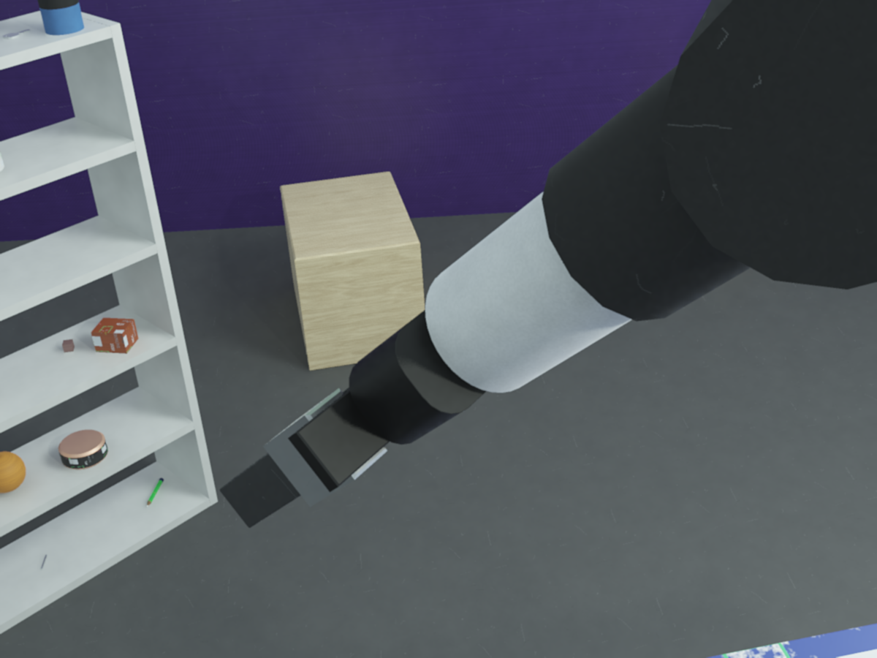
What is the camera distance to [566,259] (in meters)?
0.267

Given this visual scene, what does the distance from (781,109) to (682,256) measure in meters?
0.051

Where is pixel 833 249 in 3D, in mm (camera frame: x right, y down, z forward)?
(76, -15, 216)

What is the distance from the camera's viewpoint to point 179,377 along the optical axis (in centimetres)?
213.4

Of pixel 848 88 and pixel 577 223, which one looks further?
pixel 577 223

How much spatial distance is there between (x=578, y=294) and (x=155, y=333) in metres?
1.902

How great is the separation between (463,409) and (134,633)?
1.840 meters

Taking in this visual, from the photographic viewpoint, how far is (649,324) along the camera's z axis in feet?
9.148

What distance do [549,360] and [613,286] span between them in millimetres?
44

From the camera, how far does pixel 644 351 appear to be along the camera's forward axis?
268.4cm

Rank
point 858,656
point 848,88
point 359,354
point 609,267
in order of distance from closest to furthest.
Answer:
point 848,88, point 609,267, point 858,656, point 359,354

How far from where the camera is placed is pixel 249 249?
3269 mm

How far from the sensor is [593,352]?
8.838ft

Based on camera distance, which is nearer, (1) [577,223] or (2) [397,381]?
(1) [577,223]

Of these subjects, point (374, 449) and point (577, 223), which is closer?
point (577, 223)

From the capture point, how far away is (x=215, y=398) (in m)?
2.614

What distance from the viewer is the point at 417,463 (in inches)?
92.97

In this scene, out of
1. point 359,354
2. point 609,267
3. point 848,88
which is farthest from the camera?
point 359,354

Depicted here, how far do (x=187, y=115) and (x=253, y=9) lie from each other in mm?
370

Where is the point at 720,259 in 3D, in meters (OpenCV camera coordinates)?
(0.063, -0.016, 0.249)

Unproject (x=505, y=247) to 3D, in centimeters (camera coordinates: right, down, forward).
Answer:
(1.7, -2.1, 28.9)

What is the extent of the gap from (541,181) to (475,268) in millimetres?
3077

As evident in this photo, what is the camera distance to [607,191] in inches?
9.96
